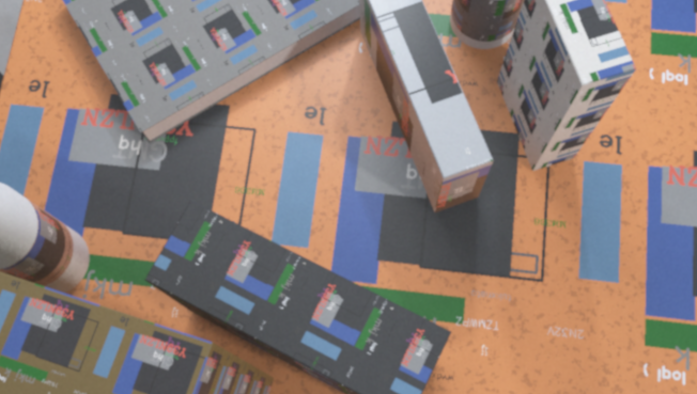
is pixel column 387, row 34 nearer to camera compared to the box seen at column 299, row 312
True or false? false
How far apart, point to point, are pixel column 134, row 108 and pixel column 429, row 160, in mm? 264
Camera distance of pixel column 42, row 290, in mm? 440
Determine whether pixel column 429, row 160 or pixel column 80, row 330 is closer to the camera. pixel column 80, row 330
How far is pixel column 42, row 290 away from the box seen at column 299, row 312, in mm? 171
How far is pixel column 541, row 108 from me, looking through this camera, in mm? 650
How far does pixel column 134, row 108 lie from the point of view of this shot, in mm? 728
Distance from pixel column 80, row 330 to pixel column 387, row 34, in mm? 344
